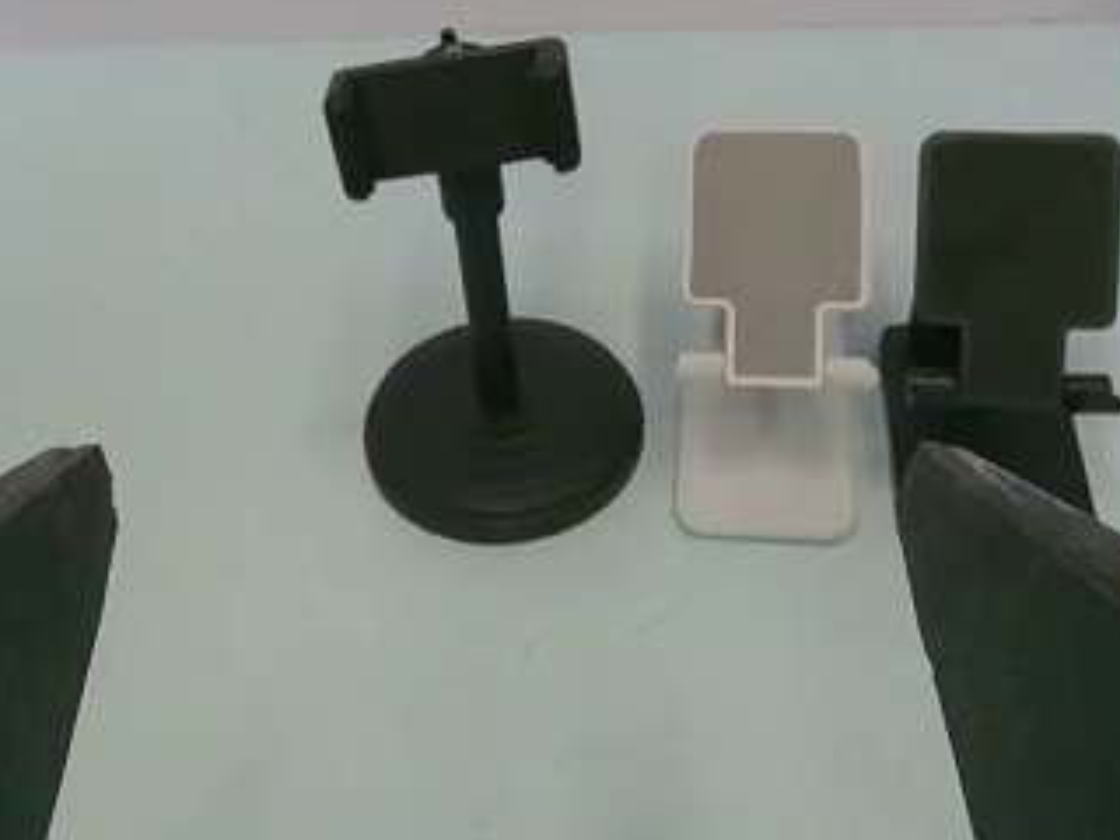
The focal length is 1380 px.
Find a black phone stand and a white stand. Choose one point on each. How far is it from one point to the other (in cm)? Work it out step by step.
Black phone stand: pixel (509, 418), depth ≈ 53.8 cm
White stand: pixel (782, 197), depth ≈ 48.9 cm
Difference in the image plane ≈ 12.7 cm
Depth difference = 53.8 − 48.9 = 4.9 cm
Total distance = √(difference in the image plane² + depth difference²) = √(12.7² + 4.9²) = 13.6 cm
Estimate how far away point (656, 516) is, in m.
0.518
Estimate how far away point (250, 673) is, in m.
0.481
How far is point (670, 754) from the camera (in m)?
0.446
